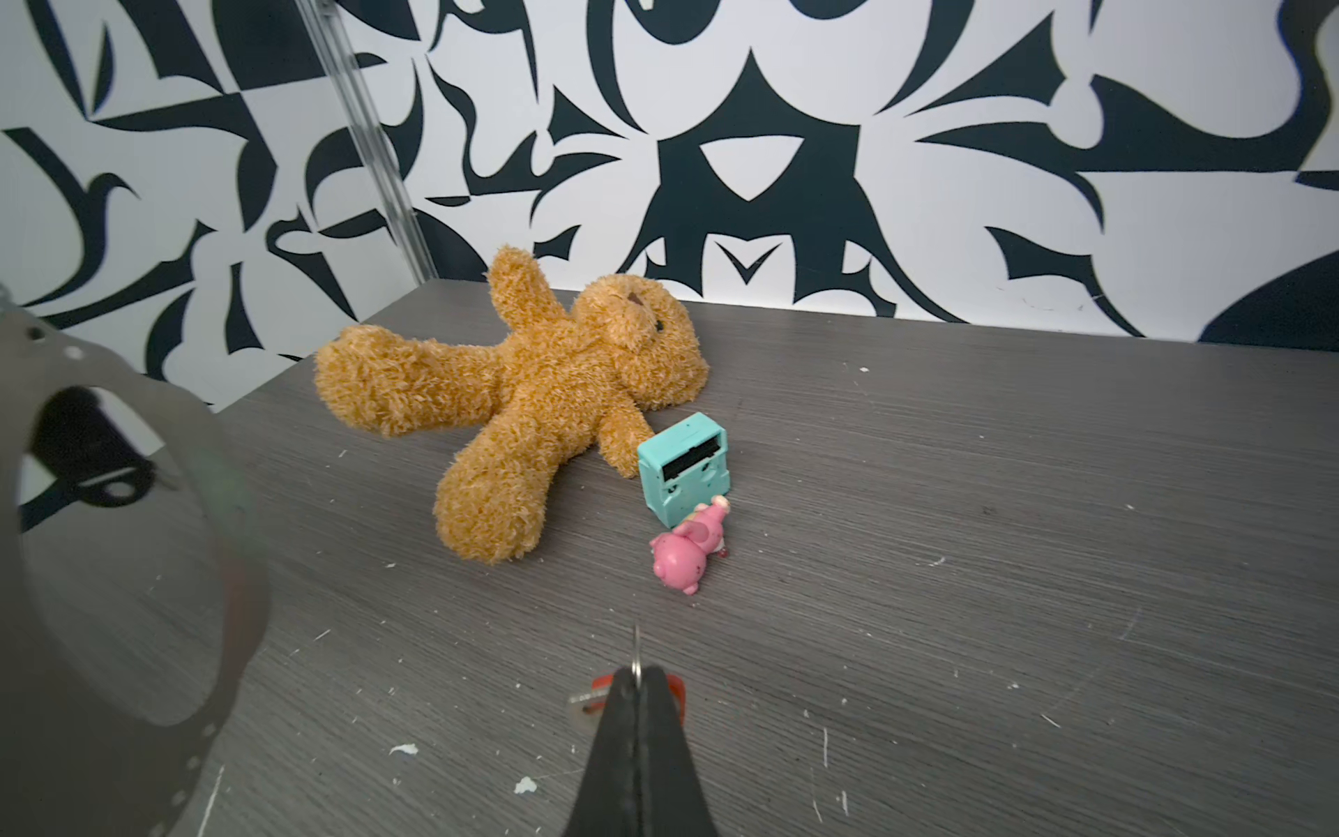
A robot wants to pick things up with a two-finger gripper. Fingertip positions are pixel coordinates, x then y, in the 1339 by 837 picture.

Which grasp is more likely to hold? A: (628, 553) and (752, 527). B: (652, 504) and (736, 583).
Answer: A

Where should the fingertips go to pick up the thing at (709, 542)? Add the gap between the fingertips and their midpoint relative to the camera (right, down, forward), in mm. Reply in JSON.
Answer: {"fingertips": [[644, 585], [747, 539]], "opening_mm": 77, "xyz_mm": [39, 88, 317]}

